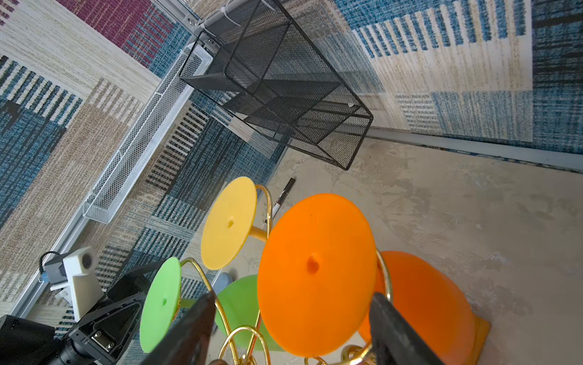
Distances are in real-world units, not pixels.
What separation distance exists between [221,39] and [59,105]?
0.383m

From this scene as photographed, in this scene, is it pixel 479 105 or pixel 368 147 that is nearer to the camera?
pixel 479 105

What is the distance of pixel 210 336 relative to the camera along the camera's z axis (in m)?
0.092

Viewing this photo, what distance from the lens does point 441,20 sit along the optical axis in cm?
28.8

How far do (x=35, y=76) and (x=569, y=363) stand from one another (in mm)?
956

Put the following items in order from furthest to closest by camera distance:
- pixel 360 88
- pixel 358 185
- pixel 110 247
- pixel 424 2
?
1. pixel 110 247
2. pixel 358 185
3. pixel 360 88
4. pixel 424 2

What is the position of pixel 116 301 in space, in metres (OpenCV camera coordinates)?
(-0.258, 0.164, 0.357)

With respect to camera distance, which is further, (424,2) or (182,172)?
(182,172)

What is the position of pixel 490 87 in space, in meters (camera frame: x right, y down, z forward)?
(0.284, -0.127, 0.332)

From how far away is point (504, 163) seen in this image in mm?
378

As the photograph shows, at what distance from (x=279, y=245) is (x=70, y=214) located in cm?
68.6

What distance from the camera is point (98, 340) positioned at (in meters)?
0.306

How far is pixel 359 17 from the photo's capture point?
346 mm

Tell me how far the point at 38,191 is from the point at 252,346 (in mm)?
661

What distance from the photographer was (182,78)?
0.524 metres

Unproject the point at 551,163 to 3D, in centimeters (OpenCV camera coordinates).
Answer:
(38.3, -2.6, 34.7)

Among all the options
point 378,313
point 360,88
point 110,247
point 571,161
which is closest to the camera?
point 378,313

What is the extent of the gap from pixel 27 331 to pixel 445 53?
66.8 cm

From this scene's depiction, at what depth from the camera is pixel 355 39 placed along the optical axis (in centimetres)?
39.1

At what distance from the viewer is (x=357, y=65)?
44.5 cm

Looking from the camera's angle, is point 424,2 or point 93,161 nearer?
point 424,2

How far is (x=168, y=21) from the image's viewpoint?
1.946ft

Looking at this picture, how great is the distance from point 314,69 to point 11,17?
1.982ft
